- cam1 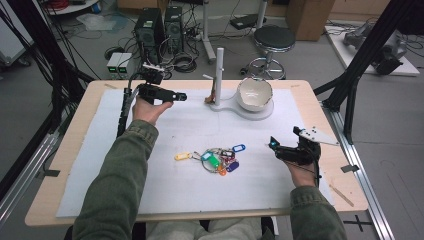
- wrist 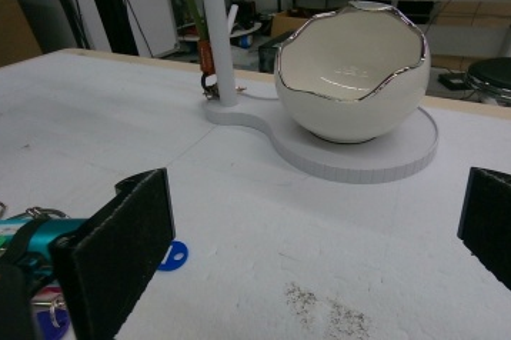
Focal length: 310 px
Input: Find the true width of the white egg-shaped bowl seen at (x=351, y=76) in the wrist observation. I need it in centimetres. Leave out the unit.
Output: 12.8
